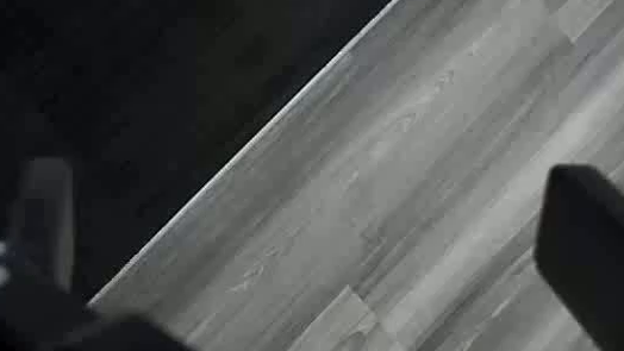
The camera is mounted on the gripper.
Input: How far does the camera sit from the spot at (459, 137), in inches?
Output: 57.4in.
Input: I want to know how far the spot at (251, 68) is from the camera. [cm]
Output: 128.6cm.
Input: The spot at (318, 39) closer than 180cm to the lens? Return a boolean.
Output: True
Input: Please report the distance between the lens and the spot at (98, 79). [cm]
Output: 118.7cm.
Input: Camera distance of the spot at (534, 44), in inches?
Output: 59.0in.
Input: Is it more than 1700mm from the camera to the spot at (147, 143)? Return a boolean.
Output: False
